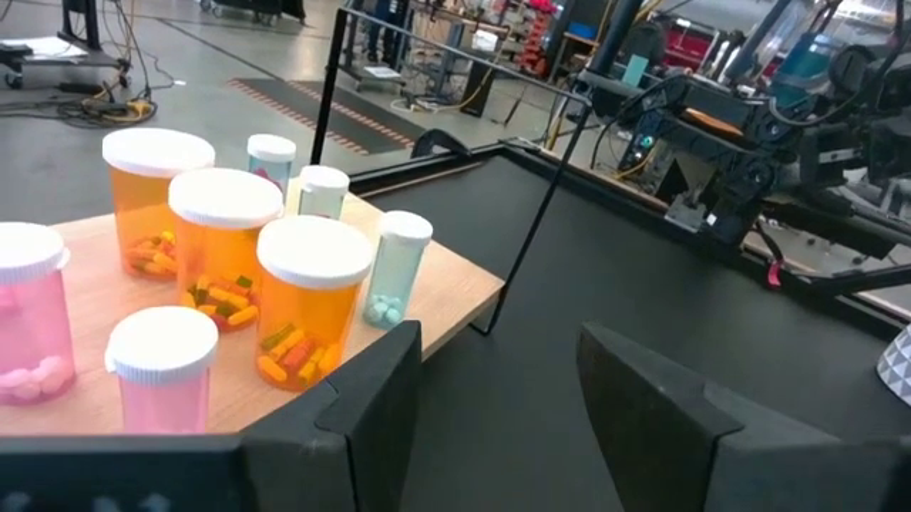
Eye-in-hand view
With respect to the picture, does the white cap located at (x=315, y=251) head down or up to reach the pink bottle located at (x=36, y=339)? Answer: Down
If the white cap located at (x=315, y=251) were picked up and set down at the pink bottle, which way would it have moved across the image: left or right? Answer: Left
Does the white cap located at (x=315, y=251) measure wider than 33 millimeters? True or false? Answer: True
